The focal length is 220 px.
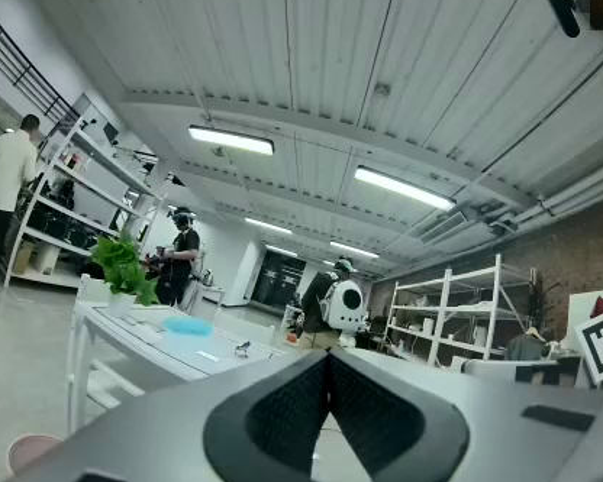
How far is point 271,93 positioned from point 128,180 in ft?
8.691

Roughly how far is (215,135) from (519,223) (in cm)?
387.3

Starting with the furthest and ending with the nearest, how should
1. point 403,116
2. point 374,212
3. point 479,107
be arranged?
point 374,212, point 403,116, point 479,107

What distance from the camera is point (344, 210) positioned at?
12.790 feet

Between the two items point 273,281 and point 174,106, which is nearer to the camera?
point 174,106

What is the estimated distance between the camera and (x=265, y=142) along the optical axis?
91.49 inches

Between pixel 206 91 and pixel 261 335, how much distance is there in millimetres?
2731

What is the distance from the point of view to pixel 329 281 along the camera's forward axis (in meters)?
1.908

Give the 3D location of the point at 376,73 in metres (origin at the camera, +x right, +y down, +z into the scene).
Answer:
(0.588, -1.398, 1.468)

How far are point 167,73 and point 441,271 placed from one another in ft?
17.594

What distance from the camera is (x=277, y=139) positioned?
276.3cm

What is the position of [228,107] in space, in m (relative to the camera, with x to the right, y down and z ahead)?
(-0.866, -1.527, 2.248)

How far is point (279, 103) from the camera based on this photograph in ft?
7.103

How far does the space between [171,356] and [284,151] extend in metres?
2.895

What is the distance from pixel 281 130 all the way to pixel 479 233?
3.084m

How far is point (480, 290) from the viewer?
250.8 cm

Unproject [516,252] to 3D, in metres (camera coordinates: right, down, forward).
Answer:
(2.772, 0.157, 2.061)

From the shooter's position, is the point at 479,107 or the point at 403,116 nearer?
the point at 479,107

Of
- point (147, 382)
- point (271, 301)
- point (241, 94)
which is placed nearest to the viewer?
point (147, 382)

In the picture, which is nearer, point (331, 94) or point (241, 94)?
point (331, 94)

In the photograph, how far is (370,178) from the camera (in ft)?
7.428

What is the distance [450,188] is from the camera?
7.877 feet

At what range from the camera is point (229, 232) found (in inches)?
212.23
